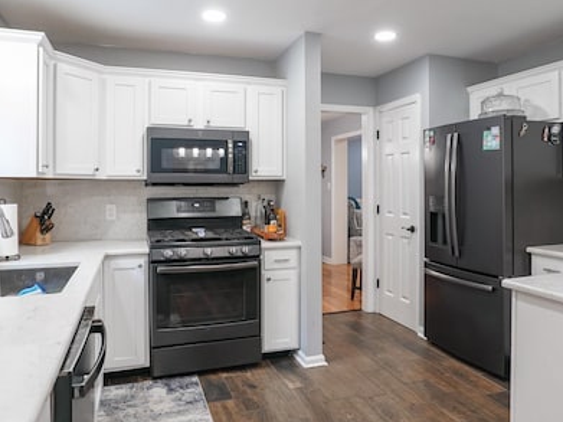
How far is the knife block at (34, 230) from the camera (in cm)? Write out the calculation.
Opposite edges: (20, 237), (52, 236)
Physical span ≈ 23.1 cm
Apparent span = √((52 - 20)² + (237 - 236)²) = 32 px
Focal length ≈ 430 px
Distance from the camera = focal length · physical span / apparent span = 430 · 23.1 / 32 = 310.4 cm
